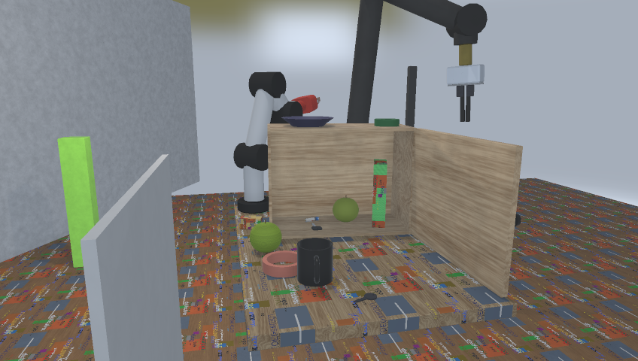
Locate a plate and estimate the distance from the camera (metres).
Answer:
(307, 122), 1.115 metres

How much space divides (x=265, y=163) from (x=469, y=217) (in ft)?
2.305

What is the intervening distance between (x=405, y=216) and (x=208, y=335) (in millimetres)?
1633

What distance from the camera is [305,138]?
4.172 feet

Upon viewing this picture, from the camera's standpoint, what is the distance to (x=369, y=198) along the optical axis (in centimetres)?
133.5

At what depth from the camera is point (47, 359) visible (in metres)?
2.141

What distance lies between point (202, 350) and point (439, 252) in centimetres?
166.3

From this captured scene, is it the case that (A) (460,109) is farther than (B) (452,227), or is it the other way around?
(A) (460,109)

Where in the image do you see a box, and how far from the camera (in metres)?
(249, 222), 1.213 metres

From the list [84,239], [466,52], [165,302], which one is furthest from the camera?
[466,52]

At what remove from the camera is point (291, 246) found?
3.563 ft

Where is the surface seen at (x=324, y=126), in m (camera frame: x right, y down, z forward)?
(0.016, -0.148, 1.155)

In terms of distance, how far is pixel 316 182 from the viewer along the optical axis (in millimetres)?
1304

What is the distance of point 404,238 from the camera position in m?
1.150

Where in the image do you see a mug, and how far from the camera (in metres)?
(314, 262), 0.825 metres

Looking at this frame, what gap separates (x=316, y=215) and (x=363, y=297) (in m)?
0.536

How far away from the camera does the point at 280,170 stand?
50.52 inches

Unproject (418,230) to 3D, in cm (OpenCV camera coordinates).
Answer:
(26.8, 13.5, 112.8)

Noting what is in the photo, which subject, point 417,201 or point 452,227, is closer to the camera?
point 452,227

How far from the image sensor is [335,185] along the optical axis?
1.313m
